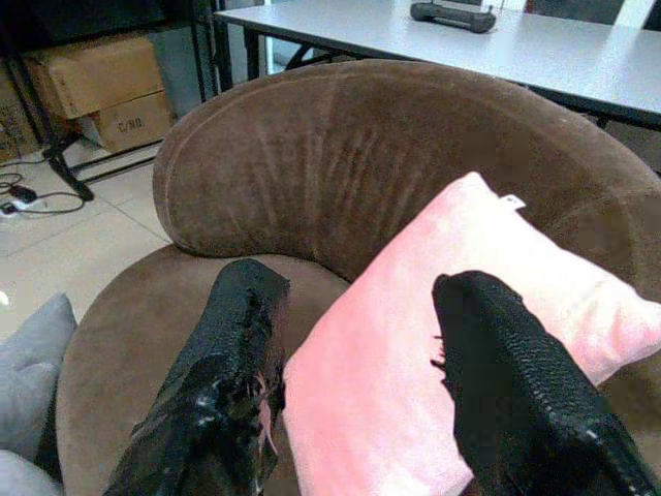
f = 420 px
depth of point (337, 112) (cm) ... 71.8
camera range to point (557, 20) (cm) ... 107.9
point (435, 101)-to-point (489, 33) depth gap (cm) ... 30.7
real distance point (394, 346) to point (354, 472) (cm) ... 12.4
z offset point (293, 193) from point (394, 346) (cm) ... 37.9
camera-to-point (354, 472) distance (cm) ... 39.2
